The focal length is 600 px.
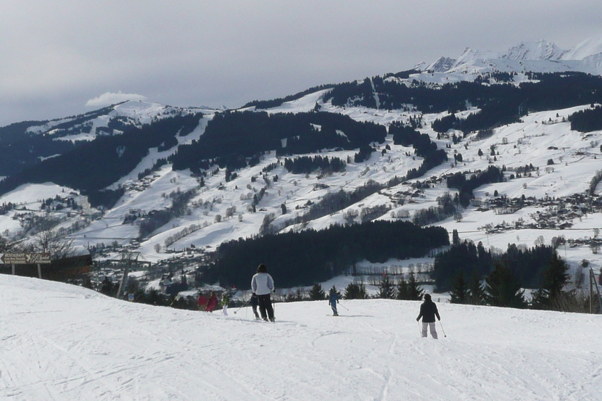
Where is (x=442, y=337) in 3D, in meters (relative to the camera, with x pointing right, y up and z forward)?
(5.38, -5.15, 22.35)

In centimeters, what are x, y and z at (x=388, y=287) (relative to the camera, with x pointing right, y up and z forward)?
(1122, -1084, 7477)

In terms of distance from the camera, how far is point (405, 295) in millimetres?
66457

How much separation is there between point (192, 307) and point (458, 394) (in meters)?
65.3

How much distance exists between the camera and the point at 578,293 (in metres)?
60.0

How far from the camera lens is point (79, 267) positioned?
6094 centimetres

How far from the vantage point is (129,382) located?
36.5 ft

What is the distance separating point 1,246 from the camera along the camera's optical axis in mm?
62679

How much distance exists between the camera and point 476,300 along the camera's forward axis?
64105mm

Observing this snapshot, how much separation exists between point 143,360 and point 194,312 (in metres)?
12.2

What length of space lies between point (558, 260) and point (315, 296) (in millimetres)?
30584

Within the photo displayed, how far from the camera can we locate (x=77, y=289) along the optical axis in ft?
101

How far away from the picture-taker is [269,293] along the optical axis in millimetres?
21565

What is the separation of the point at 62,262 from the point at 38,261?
6066mm

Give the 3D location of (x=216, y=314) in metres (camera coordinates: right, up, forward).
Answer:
(-3.41, -4.82, 26.92)

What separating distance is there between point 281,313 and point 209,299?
4.64m

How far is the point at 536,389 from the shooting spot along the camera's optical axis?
10.2 metres
